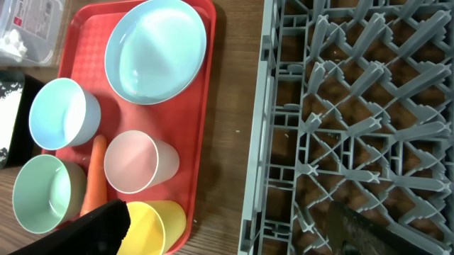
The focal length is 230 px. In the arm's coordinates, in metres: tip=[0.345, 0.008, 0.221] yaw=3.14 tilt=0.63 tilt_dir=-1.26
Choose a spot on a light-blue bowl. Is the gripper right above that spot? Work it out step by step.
Light-blue bowl: at (157, 44)
Spot straight below the gripper: (254, 186)
Gap right in the image ~ -0.171 m
Gap up in the image ~ 0.222 m
Image right, in the arm's axes = (cos(yaw), sin(yaw)) = (cos(3.14), sin(3.14)) = (-1.000, 0.002)
Image up, in the arm's axes = (-sin(yaw), cos(yaw)) = (-0.002, -1.000)
Move = gap right * image right + gap up * image up = -0.171 * (-1.000, 0.002) + 0.222 * (-0.002, -1.000) = (0.171, -0.222) m
New position = tip + move = (0.345, 0.008) + (0.171, -0.222) = (0.516, -0.214) m
Length of the move = sqrt(0.171**2 + (-0.222)**2) = 0.280 m
Lined up (within 0.02 m)? 0.280 >= 0.02, so no
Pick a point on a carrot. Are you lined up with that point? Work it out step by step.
Carrot: at (95, 199)
Spot straight below the gripper: (254, 186)
Gap right in the image ~ -0.250 m
Gap up in the image ~ -0.032 m
Image right, in the arm's axes = (cos(yaw), sin(yaw)) = (cos(3.14), sin(3.14)) = (-1.000, 0.002)
Image up, in the arm's axes = (-sin(yaw), cos(yaw)) = (-0.002, -1.000)
Move = gap right * image right + gap up * image up = -0.250 * (-1.000, 0.002) + (-0.032) * (-0.002, -1.000) = (0.250, 0.032) m
New position = tip + move = (0.345, 0.008) + (0.250, 0.032) = (0.595, 0.040) m
Length of the move = sqrt(0.250**2 + 0.032**2) = 0.252 m
Lined up (within 0.02 m)? 0.252 >= 0.02, so no
